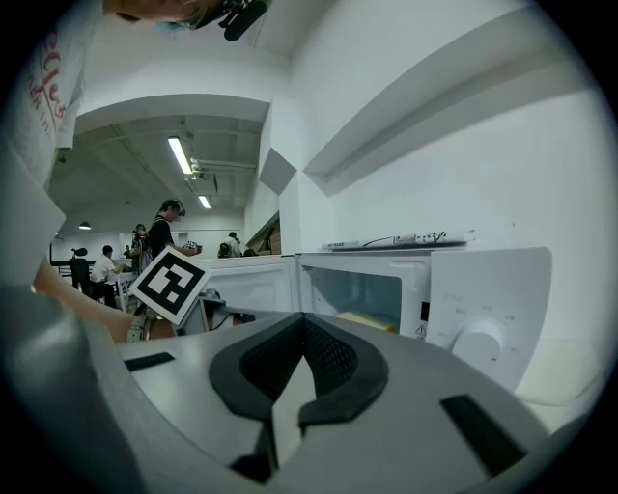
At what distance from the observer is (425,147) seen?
35.6 centimetres

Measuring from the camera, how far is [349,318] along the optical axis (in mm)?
333

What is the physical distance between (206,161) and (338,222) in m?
3.107

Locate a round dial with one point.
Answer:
(480,340)

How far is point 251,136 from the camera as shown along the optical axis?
7.417 feet

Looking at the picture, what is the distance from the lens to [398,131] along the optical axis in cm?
42.6

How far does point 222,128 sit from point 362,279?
306.2 cm

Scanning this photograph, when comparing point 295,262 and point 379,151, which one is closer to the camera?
point 295,262

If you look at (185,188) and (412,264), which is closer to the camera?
(412,264)

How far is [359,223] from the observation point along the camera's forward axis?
2.163 ft

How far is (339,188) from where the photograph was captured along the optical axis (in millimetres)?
769

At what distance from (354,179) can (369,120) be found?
0.280 meters

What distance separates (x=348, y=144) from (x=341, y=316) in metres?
0.689

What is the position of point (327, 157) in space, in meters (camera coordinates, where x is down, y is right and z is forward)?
(-0.440, 0.096, 0.682)

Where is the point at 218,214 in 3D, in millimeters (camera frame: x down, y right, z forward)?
(-1091, -3407, 4955)

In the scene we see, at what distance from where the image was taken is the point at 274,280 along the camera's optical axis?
38.6 centimetres

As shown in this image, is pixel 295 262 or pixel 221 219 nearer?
pixel 295 262

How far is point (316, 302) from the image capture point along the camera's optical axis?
1.437 ft
